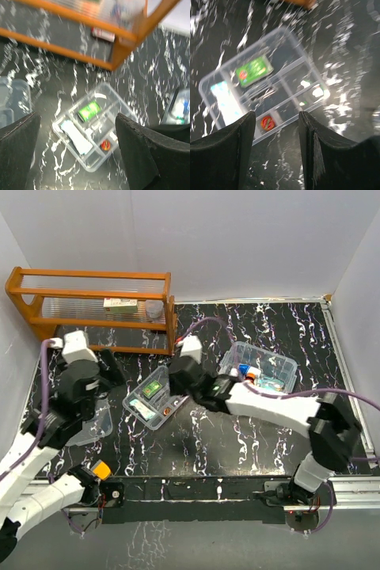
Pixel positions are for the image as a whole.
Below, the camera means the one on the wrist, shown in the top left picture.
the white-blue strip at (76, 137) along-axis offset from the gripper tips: 9.9cm
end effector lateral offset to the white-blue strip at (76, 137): 0.5cm left
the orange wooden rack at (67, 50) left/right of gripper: left
